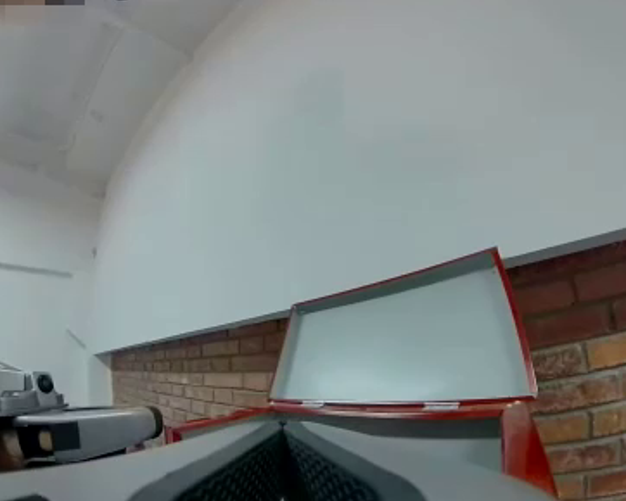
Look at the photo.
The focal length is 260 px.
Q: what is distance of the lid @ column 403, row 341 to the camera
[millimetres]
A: 355 mm
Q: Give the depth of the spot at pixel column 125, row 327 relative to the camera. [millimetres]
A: 1149 mm
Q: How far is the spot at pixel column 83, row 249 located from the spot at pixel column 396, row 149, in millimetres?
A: 2708 mm
